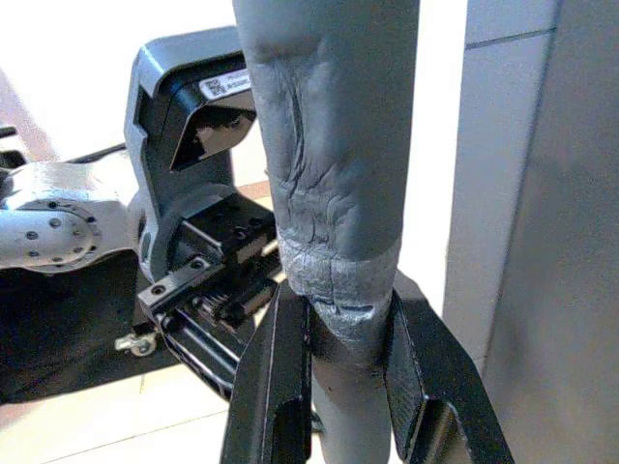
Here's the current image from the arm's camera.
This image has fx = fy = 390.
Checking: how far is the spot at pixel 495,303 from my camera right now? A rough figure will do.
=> 29 centimetres
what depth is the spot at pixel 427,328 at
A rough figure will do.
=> 7 centimetres
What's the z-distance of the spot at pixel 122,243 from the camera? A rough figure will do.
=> 24 centimetres
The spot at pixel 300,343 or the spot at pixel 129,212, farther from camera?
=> the spot at pixel 129,212
